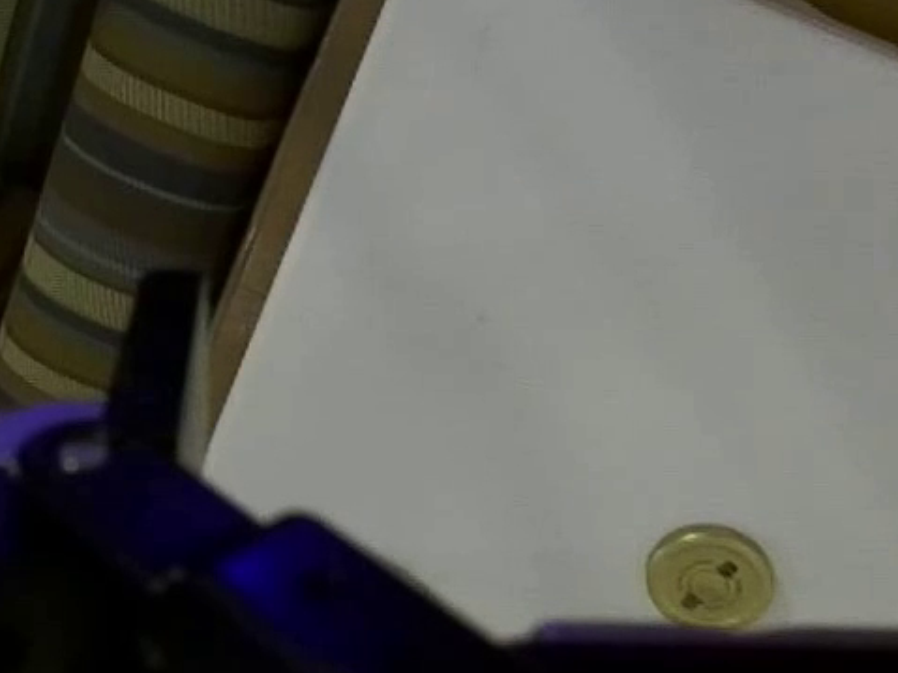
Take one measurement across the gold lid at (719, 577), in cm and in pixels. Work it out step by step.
Physical span ≈ 6.7 cm
Opposite edges: (647, 577), (773, 577)
Span in the image = 773 - 647 = 126 px
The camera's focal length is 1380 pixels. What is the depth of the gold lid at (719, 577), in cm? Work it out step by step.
Depth = focal length * physical span / span in the image = 1380 * 6.7 / 126 = 73.4 cm
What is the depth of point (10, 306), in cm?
86.8
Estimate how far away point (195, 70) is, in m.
0.757
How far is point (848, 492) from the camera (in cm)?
72.4
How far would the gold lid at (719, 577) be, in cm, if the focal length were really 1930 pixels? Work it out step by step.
Depth = focal length * physical span / span in the image = 1930 * 6.7 / 126 = 102.6 cm
